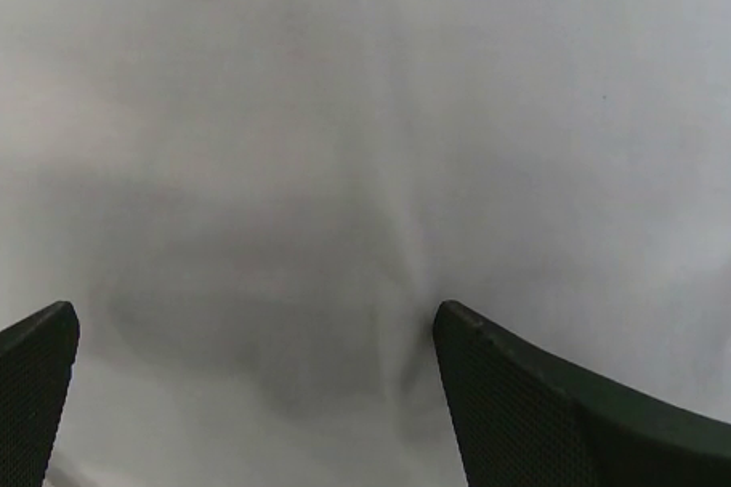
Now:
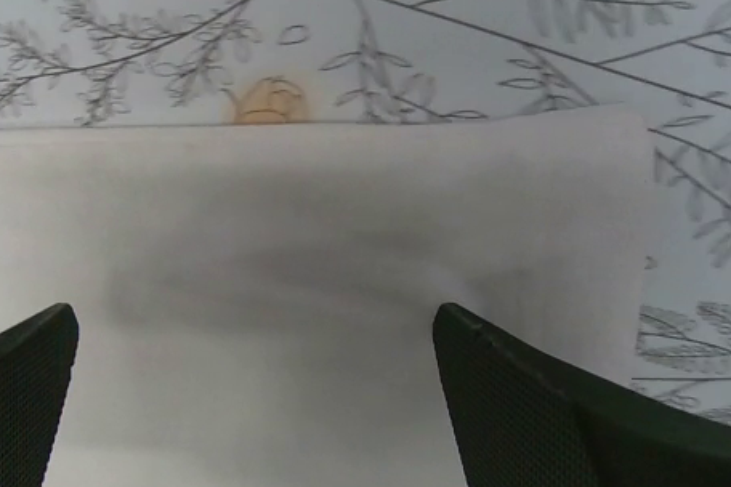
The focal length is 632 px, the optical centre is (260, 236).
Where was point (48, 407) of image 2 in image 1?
on the gripper
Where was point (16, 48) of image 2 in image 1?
out of view
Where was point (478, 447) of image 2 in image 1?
on the gripper
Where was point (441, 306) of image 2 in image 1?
on the gripper
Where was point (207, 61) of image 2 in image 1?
out of view
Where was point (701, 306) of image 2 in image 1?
out of view
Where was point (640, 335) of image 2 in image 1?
out of view
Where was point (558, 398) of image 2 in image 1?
on the gripper
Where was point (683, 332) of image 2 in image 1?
out of view
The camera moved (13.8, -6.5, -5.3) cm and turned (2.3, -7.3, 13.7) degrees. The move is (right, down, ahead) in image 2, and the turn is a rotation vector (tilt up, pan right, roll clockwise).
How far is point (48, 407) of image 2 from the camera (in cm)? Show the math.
In image 1: it moves with the camera, so can't triangulate
Depth by eye ≈ 12.8 cm
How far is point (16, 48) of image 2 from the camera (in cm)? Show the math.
In image 1: out of view, so can't triangulate
Depth by eye ≈ 16.0 cm
